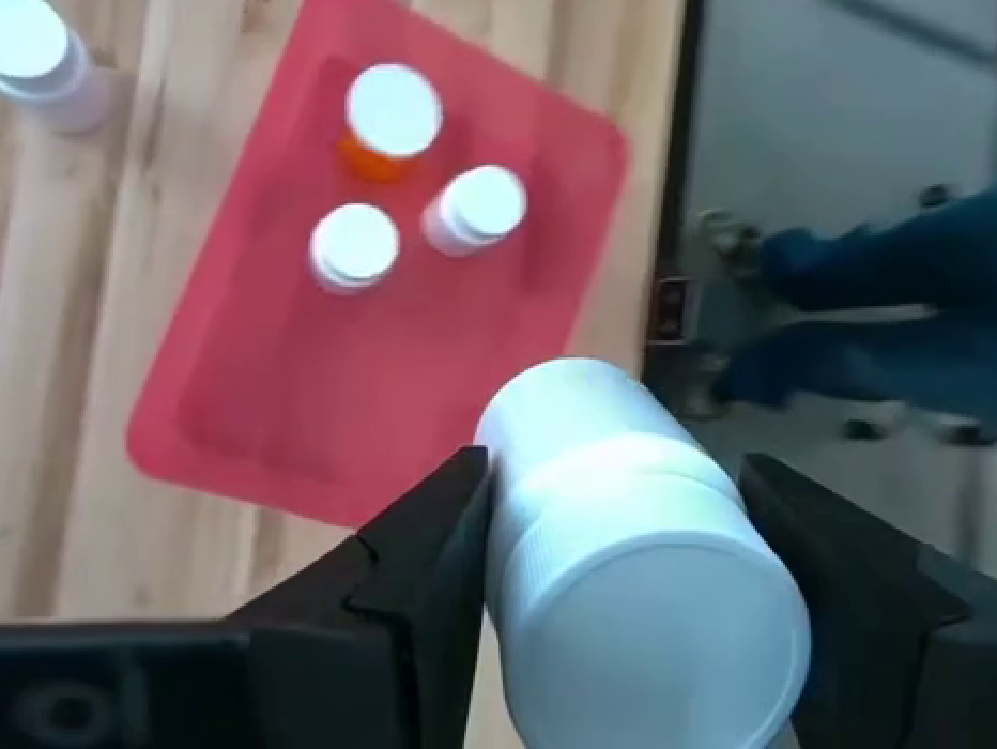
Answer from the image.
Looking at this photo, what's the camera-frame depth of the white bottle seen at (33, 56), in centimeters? 28.1 centimeters, roughly.
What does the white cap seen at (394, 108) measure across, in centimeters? Just about 4.6 centimeters.
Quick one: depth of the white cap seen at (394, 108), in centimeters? Approximately 34.4 centimeters.
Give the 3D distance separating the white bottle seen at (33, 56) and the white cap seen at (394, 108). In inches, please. approx 5.8 inches
